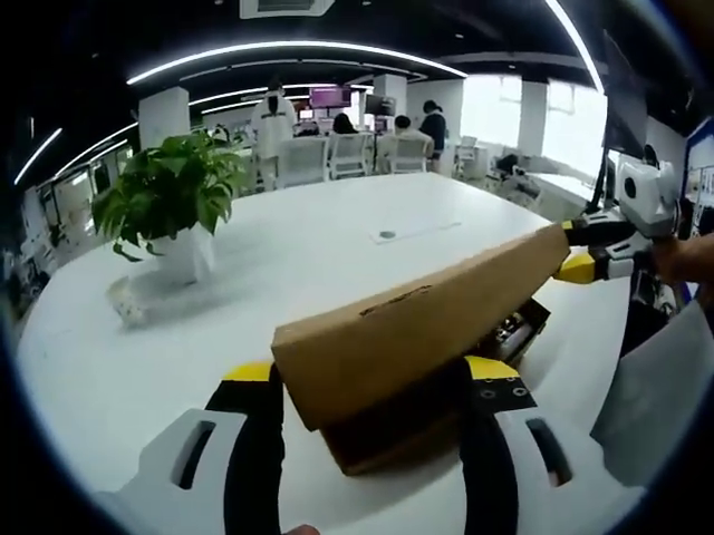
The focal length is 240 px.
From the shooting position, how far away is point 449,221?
677mm

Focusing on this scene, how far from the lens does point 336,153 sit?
8.329 feet

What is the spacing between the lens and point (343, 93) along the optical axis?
279.9cm

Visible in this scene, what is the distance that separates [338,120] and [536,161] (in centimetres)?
384.1

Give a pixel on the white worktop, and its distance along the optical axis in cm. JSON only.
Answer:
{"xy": [335, 256], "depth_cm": 50.6}

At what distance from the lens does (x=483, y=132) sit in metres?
4.515

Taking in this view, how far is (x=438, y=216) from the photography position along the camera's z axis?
0.702m

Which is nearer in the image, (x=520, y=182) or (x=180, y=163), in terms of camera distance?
(x=180, y=163)

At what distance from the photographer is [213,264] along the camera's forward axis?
0.468 m

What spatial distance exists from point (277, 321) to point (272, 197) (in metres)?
0.657

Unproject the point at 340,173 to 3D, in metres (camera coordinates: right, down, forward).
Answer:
(-0.315, -1.032, 2.748)

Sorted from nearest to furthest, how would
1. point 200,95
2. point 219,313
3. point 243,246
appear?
point 219,313
point 243,246
point 200,95

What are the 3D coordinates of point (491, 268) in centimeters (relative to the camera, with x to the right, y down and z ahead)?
(7.2, 0.6, 12.4)

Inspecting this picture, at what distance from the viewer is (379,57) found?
409.9cm

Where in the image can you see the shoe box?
(385, 428)

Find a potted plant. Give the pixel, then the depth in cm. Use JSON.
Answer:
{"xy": [167, 201], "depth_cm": 28.7}

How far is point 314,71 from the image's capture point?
15.353ft

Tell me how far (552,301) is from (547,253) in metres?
0.324

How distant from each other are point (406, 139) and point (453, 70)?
3.766m

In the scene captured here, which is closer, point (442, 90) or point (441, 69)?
point (441, 69)
